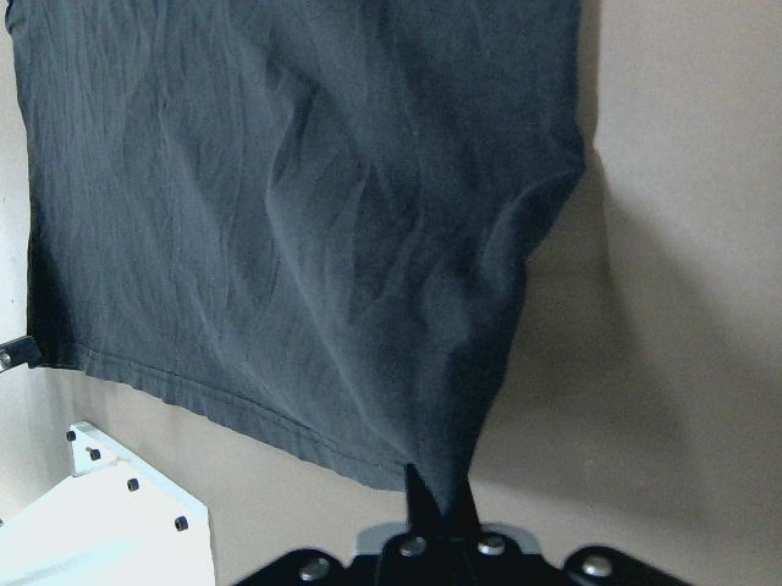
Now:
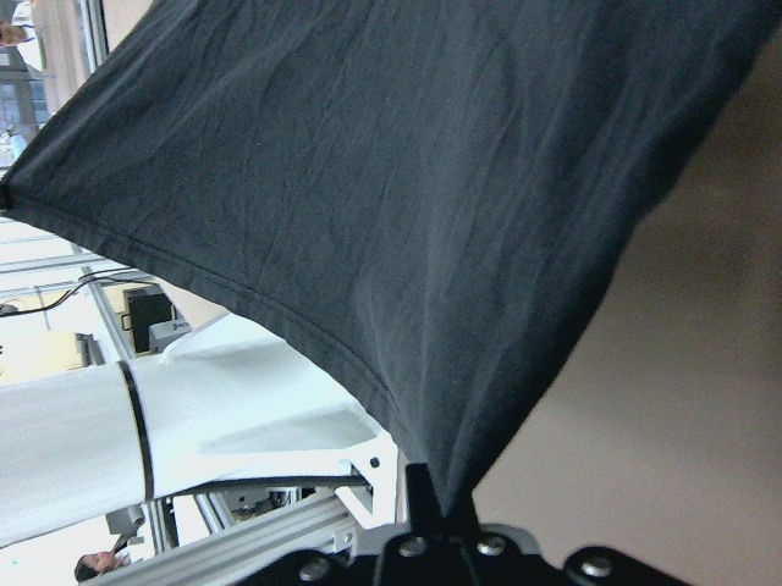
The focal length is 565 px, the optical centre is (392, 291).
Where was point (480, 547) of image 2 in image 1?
on the gripper
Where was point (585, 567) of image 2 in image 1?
on the gripper
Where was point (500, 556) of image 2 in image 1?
on the gripper
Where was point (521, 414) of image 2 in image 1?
on the gripper
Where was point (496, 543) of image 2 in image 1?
on the gripper
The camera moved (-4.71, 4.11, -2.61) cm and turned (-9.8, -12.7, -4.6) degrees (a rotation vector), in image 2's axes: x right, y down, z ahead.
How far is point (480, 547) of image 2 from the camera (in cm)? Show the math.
In image 1: it moves with the camera, so can't triangulate
Estimated depth ~ 11.2 cm
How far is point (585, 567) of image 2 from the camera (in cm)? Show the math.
In image 1: it moves with the camera, so can't triangulate
Estimated depth ~ 9.8 cm
